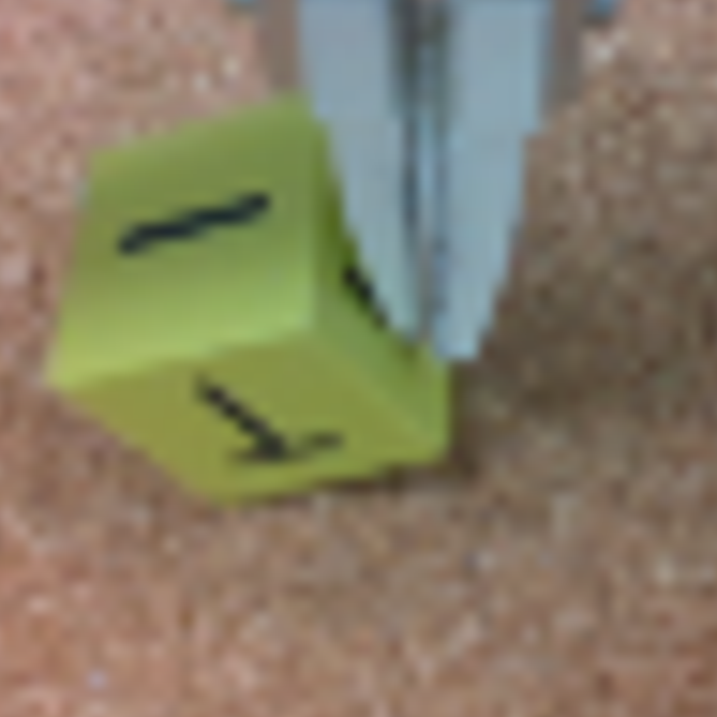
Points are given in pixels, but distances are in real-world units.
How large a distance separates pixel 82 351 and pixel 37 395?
48mm

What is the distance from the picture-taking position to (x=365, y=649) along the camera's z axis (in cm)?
19.3

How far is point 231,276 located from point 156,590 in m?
0.04

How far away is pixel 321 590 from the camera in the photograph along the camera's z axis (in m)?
0.20

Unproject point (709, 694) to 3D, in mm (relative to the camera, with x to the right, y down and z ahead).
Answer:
(40, 38, 180)

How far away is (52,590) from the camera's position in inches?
8.19

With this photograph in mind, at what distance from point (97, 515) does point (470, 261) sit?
6.7 cm

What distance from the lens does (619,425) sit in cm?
19.9

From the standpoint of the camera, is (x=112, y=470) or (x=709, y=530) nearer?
(x=709, y=530)

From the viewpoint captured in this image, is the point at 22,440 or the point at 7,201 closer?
the point at 22,440

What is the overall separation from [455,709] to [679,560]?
32 millimetres

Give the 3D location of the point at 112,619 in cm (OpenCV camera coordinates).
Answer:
(-3.1, 3.3, 20.4)

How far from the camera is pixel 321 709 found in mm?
191

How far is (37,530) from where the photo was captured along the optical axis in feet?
0.70

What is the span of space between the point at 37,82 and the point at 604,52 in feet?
0.30

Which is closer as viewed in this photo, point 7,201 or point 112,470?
point 112,470

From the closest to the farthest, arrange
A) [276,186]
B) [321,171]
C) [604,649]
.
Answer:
1. [604,649]
2. [276,186]
3. [321,171]

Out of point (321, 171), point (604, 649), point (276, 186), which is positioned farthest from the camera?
point (321, 171)

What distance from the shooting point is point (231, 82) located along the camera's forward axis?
0.24 metres

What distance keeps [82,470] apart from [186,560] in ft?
0.07

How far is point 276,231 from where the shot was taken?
221 millimetres

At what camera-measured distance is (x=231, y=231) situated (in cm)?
18.1

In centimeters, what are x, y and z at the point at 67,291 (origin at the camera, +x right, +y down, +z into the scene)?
(-3.4, -0.8, 18.5)
